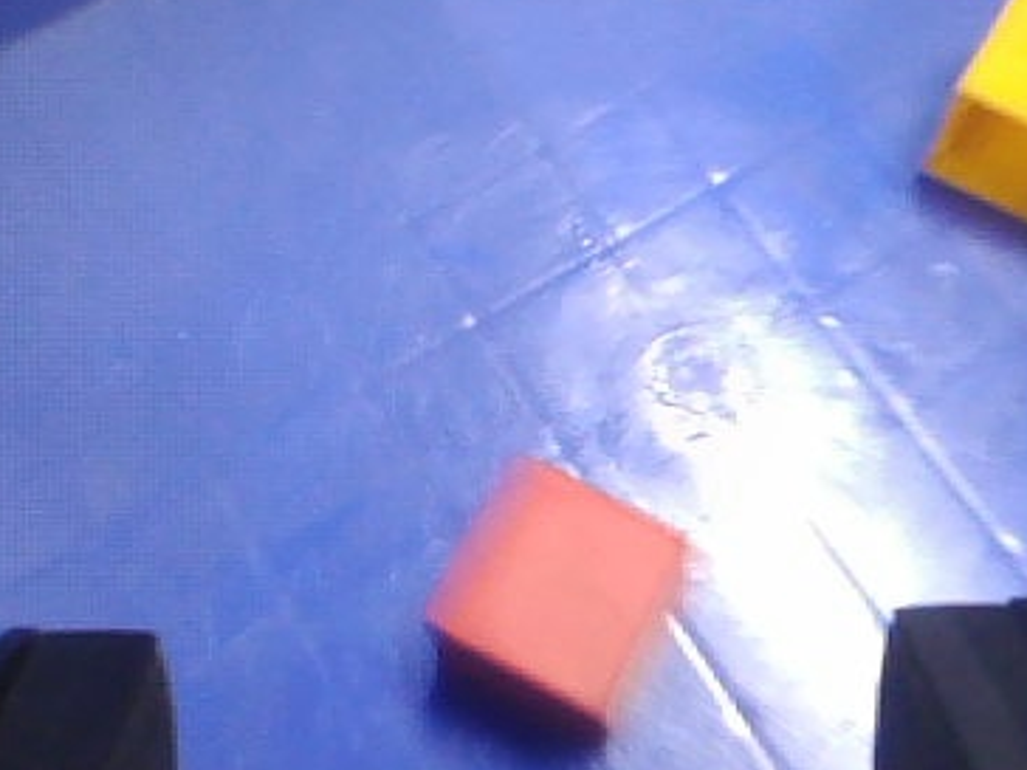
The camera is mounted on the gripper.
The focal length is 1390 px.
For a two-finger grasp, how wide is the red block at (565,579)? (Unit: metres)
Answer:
Around 0.035 metres
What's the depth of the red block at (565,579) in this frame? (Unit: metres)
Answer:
Around 0.232 metres
